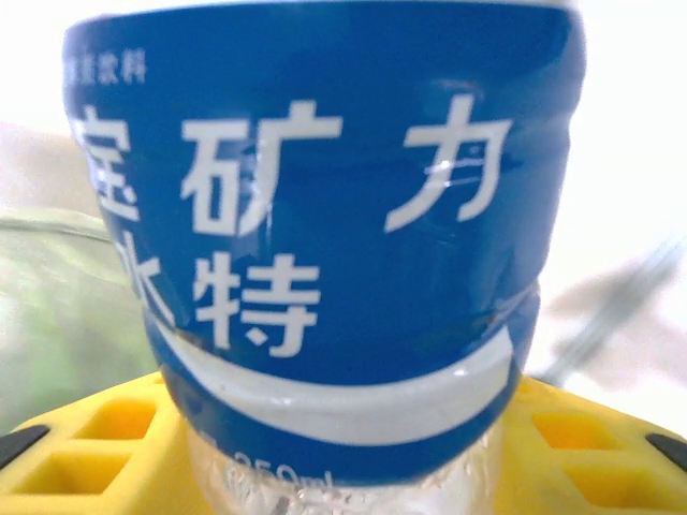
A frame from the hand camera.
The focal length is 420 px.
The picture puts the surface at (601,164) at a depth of 55.3 cm.
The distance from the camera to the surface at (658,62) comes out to 47.7 cm.
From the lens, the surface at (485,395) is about 6.5 cm away.
